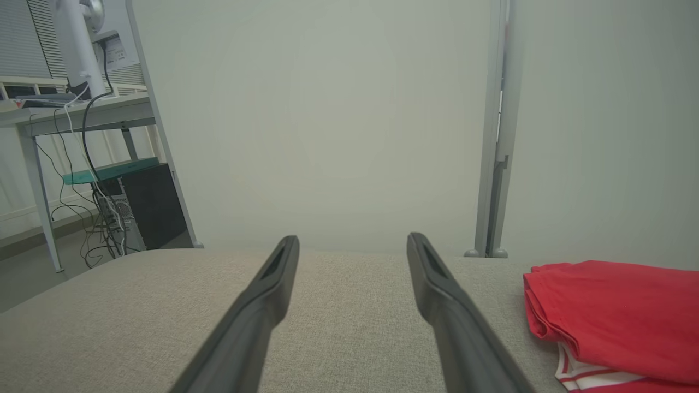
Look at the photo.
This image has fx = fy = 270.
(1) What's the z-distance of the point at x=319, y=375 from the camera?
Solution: 266 millimetres
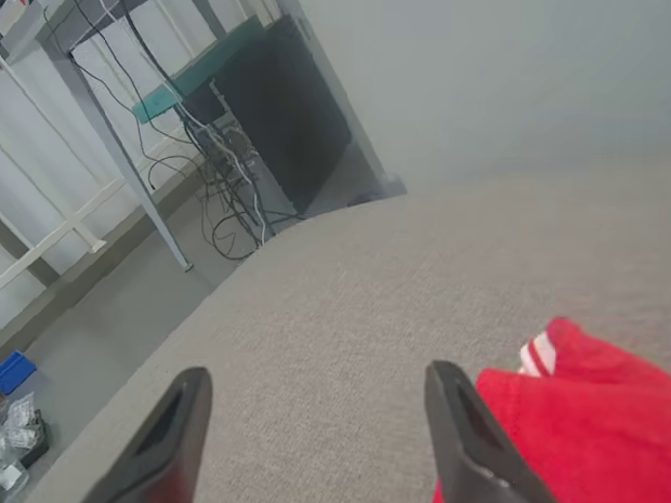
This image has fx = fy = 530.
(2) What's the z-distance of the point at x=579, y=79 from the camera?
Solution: 648 millimetres
